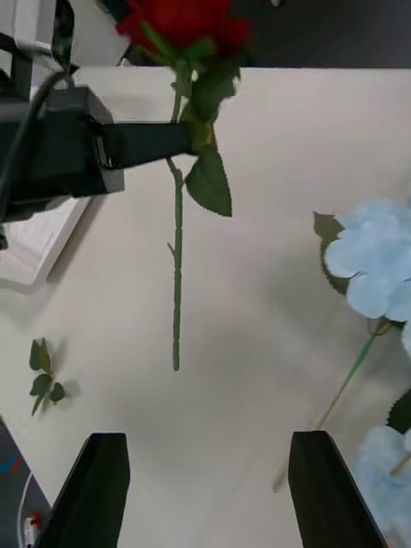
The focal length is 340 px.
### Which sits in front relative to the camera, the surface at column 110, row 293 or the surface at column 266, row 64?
the surface at column 110, row 293

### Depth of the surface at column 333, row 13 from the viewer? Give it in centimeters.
140.8 centimetres

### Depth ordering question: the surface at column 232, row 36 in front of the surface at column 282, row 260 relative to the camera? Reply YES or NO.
YES

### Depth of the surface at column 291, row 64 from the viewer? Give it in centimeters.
144.2 centimetres

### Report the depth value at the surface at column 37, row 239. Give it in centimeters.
69.6 centimetres

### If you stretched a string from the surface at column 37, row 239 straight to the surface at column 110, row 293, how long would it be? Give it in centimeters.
27.0 centimetres

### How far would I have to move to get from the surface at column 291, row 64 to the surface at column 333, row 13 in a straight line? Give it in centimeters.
26.2 centimetres

